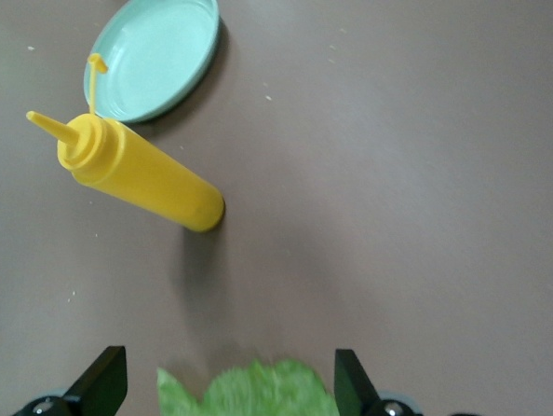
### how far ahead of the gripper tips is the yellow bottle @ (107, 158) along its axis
0.071 m

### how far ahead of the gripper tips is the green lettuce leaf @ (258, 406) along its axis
0.093 m

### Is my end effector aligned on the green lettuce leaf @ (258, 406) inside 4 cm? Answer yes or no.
no

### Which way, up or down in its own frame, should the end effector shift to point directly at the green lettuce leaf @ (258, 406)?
down

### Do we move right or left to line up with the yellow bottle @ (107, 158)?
left

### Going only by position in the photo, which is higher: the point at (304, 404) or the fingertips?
the fingertips

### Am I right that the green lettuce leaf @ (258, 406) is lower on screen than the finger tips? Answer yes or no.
yes

